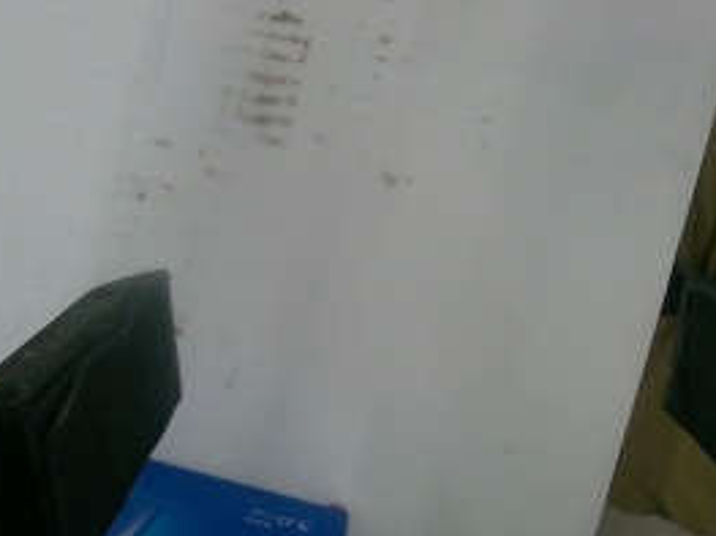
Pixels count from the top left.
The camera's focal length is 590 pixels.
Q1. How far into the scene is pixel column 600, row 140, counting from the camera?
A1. The camera is 321 mm from pixel column 600, row 140.

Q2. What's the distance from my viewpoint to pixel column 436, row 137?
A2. Somewhere near 321 mm.

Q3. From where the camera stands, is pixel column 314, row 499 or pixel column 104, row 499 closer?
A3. That would be pixel column 104, row 499.

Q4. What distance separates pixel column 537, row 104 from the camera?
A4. It's about 319 mm away.

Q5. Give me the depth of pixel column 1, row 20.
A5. That's 319 mm.

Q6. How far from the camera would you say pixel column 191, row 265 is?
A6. Roughly 327 mm.

